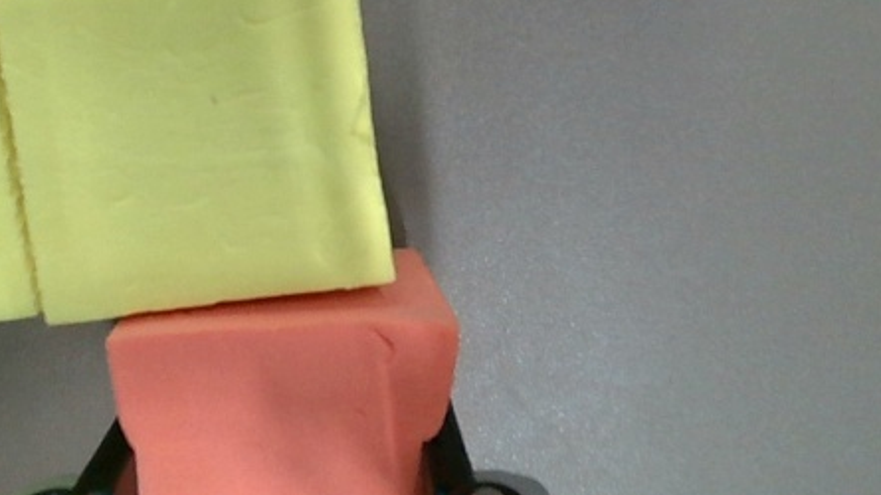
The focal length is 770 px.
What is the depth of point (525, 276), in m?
0.20
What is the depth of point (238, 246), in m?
0.14
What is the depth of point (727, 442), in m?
0.20
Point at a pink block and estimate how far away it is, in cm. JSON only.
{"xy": [280, 420], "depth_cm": 13.2}
